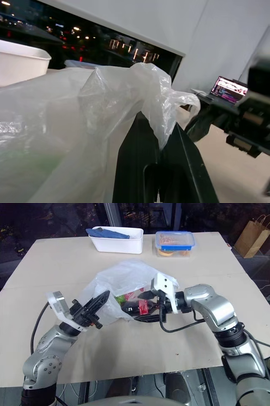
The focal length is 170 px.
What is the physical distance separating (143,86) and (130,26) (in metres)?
0.957

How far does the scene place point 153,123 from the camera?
0.225 feet

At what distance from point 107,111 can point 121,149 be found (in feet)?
0.124

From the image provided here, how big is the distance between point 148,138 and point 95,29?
95.1 centimetres

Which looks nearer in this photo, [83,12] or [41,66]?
[41,66]

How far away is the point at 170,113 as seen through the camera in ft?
0.229

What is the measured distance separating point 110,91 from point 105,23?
878 millimetres

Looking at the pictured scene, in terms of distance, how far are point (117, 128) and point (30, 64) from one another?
0.404 m

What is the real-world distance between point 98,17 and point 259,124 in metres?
0.868

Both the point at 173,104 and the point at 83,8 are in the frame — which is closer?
the point at 173,104

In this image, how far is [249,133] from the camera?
0.170 m

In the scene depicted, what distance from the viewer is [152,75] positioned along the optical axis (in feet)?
0.274

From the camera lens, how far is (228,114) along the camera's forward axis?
176 mm

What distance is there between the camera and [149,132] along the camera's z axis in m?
0.067

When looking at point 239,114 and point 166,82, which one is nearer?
point 166,82

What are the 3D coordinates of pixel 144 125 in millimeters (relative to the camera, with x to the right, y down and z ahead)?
(4, 10, 70)

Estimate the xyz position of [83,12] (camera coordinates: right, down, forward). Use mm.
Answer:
(-251, -431, 800)

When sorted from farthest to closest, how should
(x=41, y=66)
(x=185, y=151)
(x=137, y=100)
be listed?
(x=41, y=66)
(x=137, y=100)
(x=185, y=151)

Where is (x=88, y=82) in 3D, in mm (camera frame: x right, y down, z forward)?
(-31, -12, 109)

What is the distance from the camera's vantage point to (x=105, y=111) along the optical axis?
0.321ft

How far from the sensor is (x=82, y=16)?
2.640 ft

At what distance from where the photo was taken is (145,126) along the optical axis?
69mm

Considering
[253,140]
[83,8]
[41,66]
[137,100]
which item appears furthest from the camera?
[83,8]
